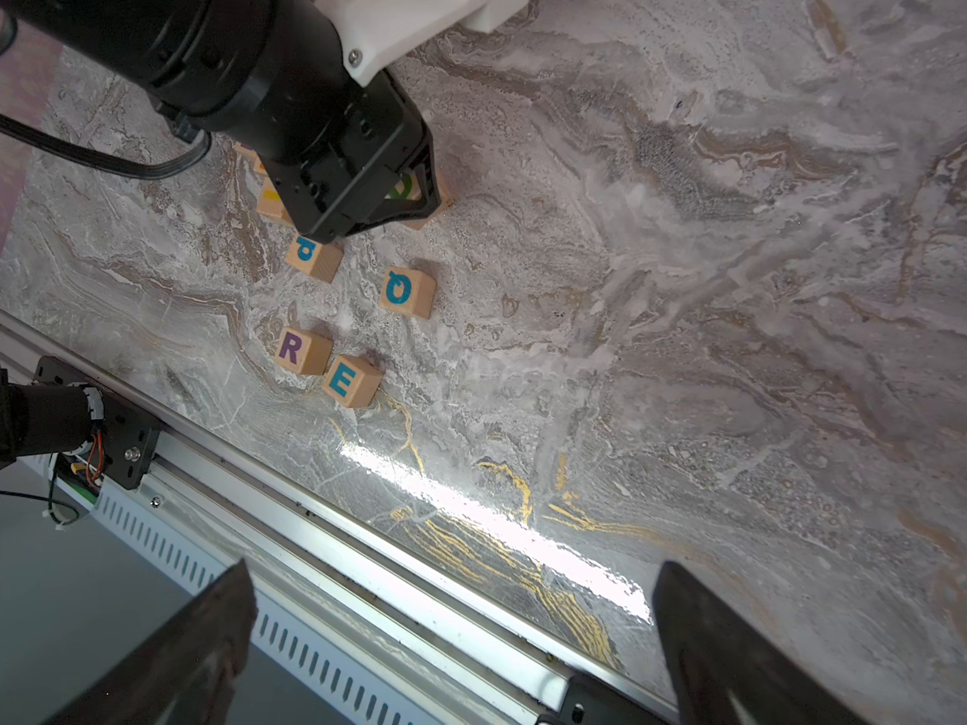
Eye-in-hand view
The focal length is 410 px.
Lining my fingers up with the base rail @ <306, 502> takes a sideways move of 12.1 cm to the left.
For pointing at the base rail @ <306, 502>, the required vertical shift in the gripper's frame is down.
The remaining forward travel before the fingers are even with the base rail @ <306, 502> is 19.2 cm.
